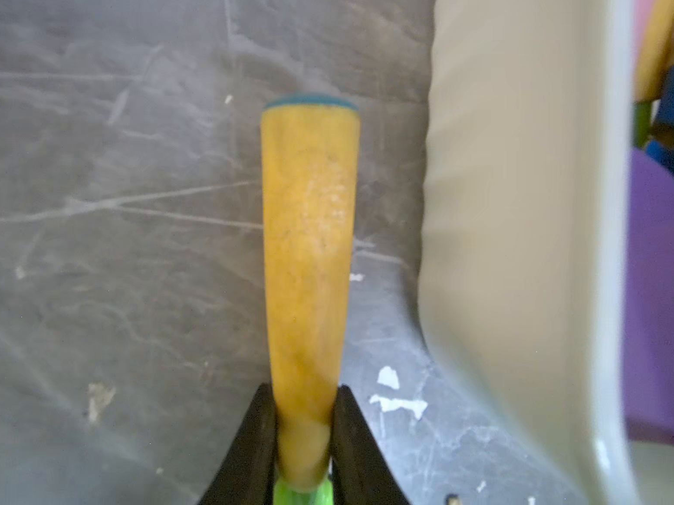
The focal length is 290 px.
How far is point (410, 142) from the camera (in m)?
0.11
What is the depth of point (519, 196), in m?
0.06
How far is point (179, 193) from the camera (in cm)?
9.3
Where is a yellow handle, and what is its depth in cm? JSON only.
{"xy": [303, 357], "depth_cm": 7.4}
